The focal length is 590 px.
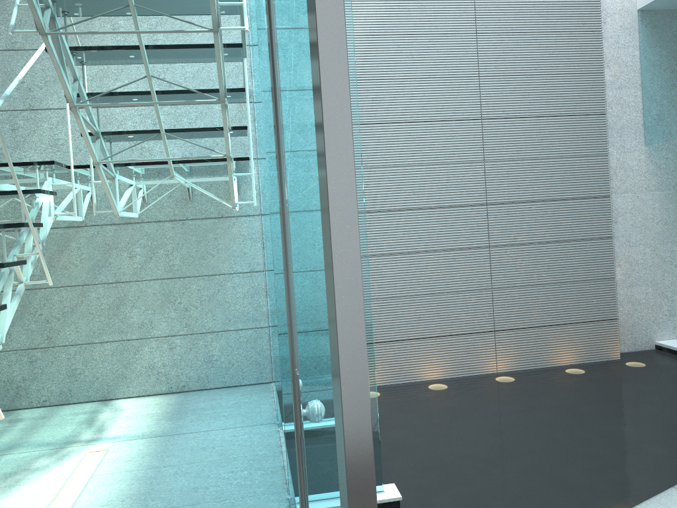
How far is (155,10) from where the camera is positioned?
2.30 meters

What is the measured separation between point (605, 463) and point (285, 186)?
7.54ft

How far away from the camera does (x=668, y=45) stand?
4.34 meters

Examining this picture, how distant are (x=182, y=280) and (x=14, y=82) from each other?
1.96 metres

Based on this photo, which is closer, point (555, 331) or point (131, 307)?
point (131, 307)

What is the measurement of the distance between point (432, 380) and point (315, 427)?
3445 mm

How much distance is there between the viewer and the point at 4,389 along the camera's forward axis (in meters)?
3.95

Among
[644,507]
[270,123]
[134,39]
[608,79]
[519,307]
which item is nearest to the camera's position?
[270,123]

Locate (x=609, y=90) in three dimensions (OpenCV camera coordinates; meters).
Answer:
(2.14, -1.13, 4.62)

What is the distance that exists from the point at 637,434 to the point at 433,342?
1.51 meters

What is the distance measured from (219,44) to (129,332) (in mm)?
2470

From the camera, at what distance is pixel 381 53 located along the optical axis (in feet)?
13.6

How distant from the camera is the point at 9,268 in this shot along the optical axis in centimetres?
252

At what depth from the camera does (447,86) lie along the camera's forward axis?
13.8ft

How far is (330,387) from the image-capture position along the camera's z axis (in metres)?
0.70

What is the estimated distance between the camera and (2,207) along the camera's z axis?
394 centimetres

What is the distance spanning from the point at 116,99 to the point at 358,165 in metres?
1.29

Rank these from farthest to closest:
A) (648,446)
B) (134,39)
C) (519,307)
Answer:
(519,307), (134,39), (648,446)

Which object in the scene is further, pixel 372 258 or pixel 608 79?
pixel 608 79

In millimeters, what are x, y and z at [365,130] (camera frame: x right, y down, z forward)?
(194, -727, 4135)

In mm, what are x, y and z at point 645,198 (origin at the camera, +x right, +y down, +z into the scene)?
(2454, -279, 4682)

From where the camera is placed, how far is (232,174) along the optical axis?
9.91 feet

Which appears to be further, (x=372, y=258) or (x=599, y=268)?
(x=599, y=268)
